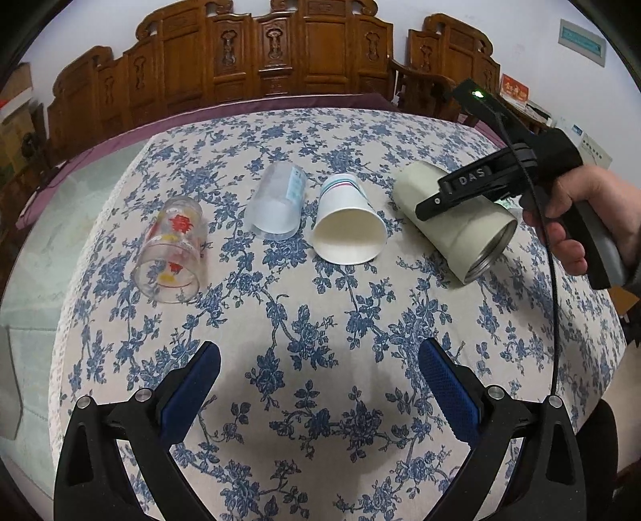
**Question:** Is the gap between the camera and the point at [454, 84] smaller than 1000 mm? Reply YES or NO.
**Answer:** YES

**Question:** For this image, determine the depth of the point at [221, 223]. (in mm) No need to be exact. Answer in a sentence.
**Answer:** I'd say 280 mm.

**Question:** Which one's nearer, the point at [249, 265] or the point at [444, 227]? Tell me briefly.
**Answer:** The point at [444, 227].

